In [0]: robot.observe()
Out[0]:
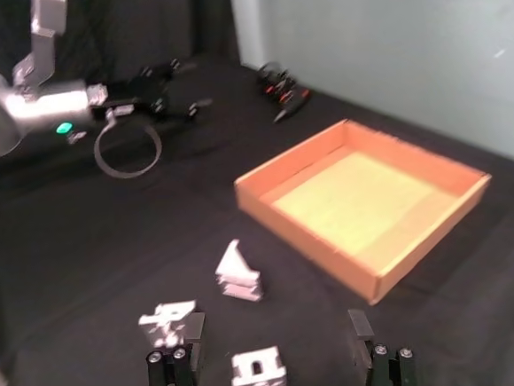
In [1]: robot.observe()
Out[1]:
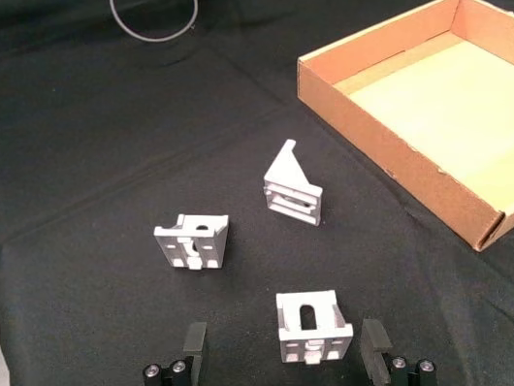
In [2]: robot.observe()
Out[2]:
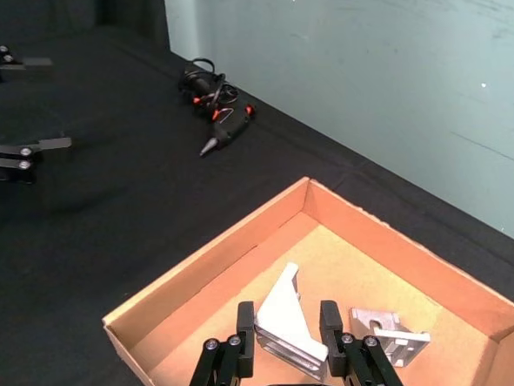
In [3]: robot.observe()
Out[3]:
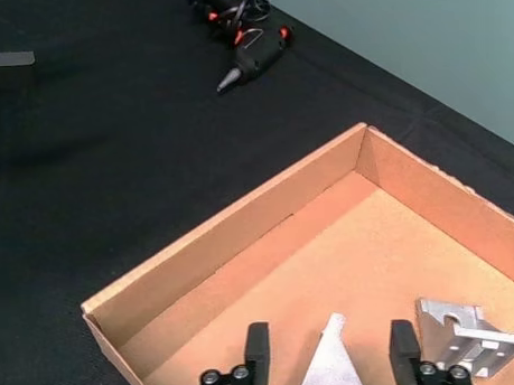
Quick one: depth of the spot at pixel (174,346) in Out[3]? 22.0 centimetres
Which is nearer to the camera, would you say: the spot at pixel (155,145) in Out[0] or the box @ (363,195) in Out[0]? the box @ (363,195) in Out[0]
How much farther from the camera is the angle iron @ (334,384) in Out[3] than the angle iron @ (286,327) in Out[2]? 2.8 centimetres
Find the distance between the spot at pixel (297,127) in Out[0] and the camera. 58.3 centimetres
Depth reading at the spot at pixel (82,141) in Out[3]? 31.6 centimetres
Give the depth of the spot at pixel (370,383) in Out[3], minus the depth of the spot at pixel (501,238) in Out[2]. -12.1 centimetres
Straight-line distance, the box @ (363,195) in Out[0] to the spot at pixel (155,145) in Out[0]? 33.2 centimetres
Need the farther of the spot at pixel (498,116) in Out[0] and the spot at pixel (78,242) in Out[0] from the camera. the spot at pixel (498,116) in Out[0]
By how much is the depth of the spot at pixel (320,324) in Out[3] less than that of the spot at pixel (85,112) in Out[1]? 12.5 centimetres
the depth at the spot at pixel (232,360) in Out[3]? 21.7 centimetres
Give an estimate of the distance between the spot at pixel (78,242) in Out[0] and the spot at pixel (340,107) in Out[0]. 47.2 centimetres
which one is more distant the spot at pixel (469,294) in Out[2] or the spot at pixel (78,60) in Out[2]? the spot at pixel (78,60) in Out[2]
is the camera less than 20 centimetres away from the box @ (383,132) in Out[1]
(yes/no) no
